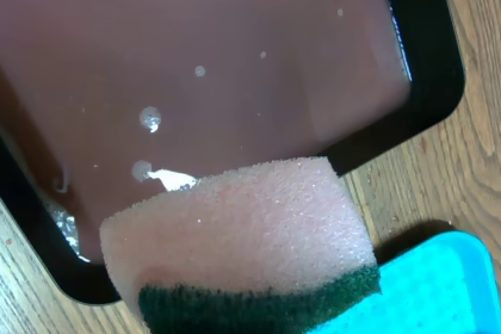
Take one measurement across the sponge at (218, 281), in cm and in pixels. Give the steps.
True size ≈ 4.7 cm
Edges: (144, 320), (355, 210)
Apparent size = √((355 − 144)² + (320 − 210)²) = 238 px
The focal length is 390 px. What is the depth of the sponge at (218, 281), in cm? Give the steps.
Distance from the camera = focal length × true size ÷ apparent size = 390 × 4.7 ÷ 238 = 7.7 cm
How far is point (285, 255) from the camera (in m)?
0.072
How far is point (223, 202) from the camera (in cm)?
7.5
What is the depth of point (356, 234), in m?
0.078
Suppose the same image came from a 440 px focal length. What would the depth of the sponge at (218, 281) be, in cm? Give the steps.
Distance from the camera = focal length × true size ÷ apparent size = 440 × 4.7 ÷ 238 = 8.7 cm
